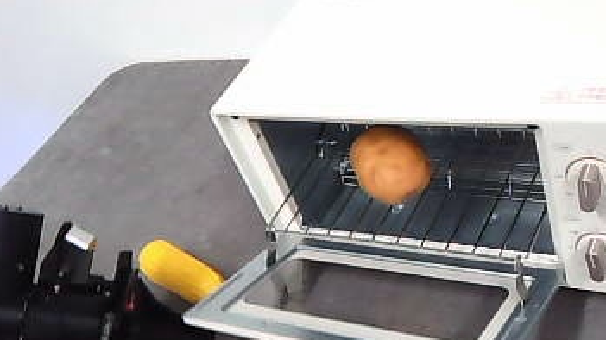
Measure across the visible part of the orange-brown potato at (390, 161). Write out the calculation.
Real span ≈ 6.0 cm
Endpoints: (360, 182), (419, 143)
Apparent span = √((419 - 360)² + (182 - 143)²) = 71 px
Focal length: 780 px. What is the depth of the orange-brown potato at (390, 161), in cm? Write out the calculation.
Depth = focal length · real span / apparent span = 780 · 6.0 / 71 = 65.9 cm
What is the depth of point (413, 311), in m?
0.720
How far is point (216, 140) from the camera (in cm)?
102.7
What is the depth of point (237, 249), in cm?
86.0
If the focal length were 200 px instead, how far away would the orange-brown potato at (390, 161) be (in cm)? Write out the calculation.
Depth = focal length · real span / apparent span = 200 · 6.0 / 71 = 16.9 cm
